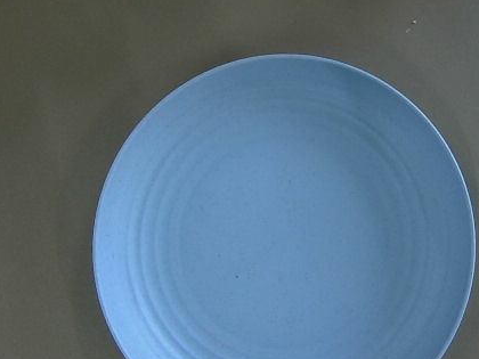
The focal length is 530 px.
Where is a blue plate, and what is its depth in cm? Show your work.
Location: (283, 247)
Edge pixels: (94, 247), (473, 247)
Span in pixels = 473 - 94 = 379 px
Real span ≈ 23.2 cm
Depth = focal length * real span / span in pixels = 530 * 23.2 / 379 = 32.4 cm
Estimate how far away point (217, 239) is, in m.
0.334
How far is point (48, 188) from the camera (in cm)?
33.2
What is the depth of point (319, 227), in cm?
34.0
